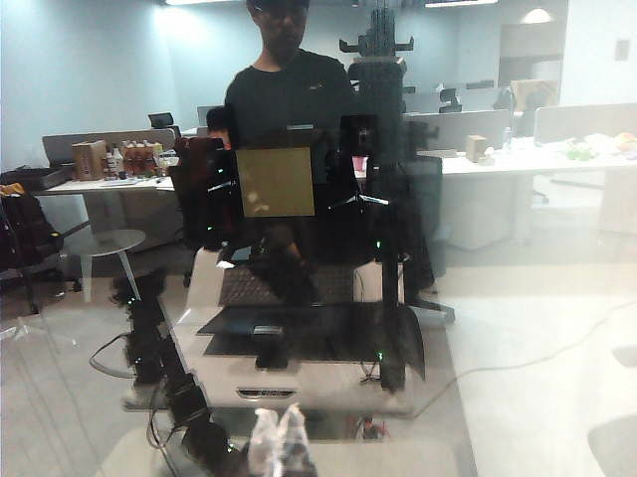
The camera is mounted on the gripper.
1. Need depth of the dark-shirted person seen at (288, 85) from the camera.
1.538 meters
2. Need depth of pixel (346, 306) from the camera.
1.420 meters
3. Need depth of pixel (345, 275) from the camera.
1.526 meters
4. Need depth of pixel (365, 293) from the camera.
1.465 meters
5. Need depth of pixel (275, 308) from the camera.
1.463 meters
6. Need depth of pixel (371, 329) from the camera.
1.287 meters
